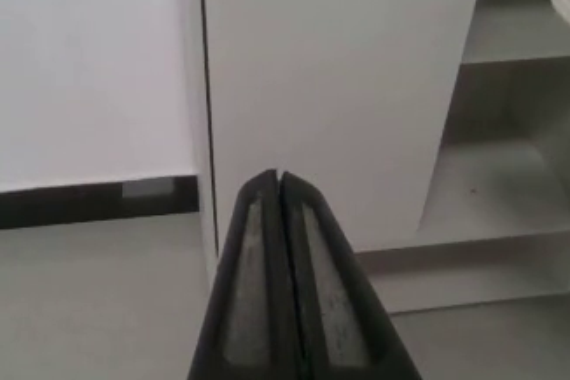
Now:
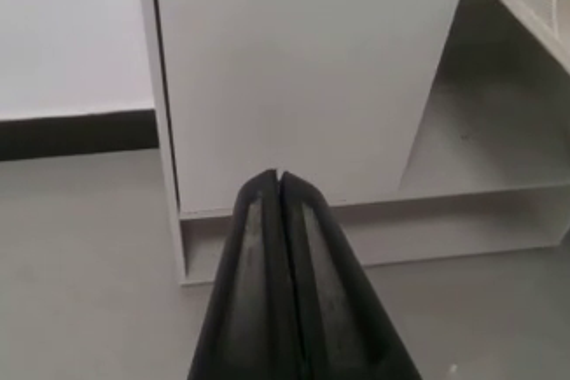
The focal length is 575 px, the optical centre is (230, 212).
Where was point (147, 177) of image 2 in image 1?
[185, 241]
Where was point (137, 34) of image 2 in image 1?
[175, 106]
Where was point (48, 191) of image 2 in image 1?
[90, 250]
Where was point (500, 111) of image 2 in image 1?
[504, 167]
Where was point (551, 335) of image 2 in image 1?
out of view
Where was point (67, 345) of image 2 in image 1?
out of view
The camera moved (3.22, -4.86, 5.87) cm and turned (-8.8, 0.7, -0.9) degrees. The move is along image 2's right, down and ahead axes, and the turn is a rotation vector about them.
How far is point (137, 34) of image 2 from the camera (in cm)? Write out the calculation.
Same point in image 1: (175, 106)
Lens distortion: small
Corrected for the turn = (175, 106) rotated by (8.8, -0.7, 0.9) degrees = (168, 10)
Parallax in x = 168 − 137 = 31 px
Pixels from centre = 168 − 230 = -62 px
Depth = (focal length × move right − pixels from centre × move ahead) / parallax = (575 × 3.22 − (-62) × 5.87) / 31 = (1851.5 − (-363.94)) / 31 = 2215.44 / 31 = 71.5 cm
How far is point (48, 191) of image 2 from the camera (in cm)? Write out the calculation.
Same point in image 1: (90, 250)
Lens distortion: small
Corrected for the turn = (90, 250) rotated by (8.8, -0.7, 0.9) degrees = (82, 159)
Parallax in x = 82 − 48 = 34 px
Pixels from centre = 82 − 230 = -148 px
Depth = (focal length × move right − pixels from centre × move ahead) / parallax = (575 × 3.22 − (-148) × 5.87) / 34 = (1851.5 − (-868.76)) / 34 = 2720.26 / 34 = 80.0 cm
